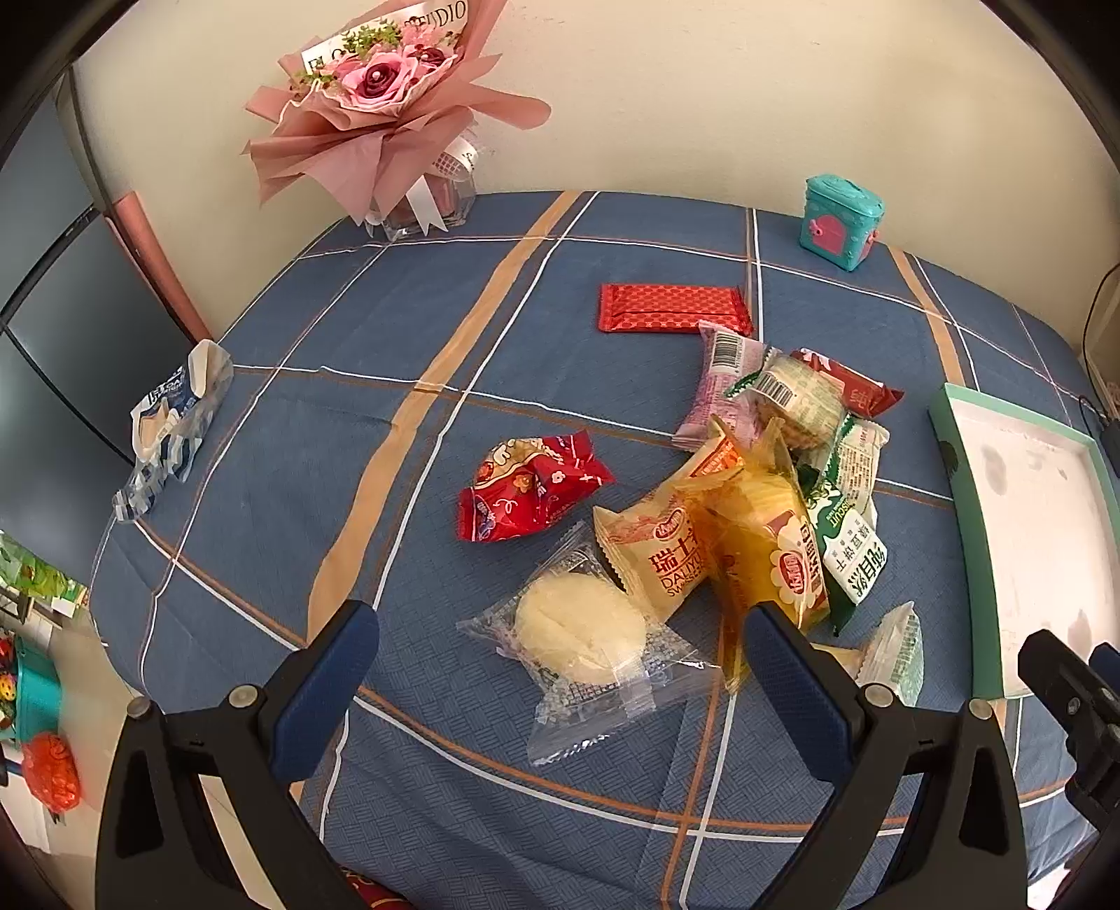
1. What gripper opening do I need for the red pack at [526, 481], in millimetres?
48 mm
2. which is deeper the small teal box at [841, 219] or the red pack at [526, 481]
the small teal box
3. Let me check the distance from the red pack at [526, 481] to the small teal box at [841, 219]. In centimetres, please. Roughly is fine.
41 cm
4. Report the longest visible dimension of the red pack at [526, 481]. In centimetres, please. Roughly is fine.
8 cm
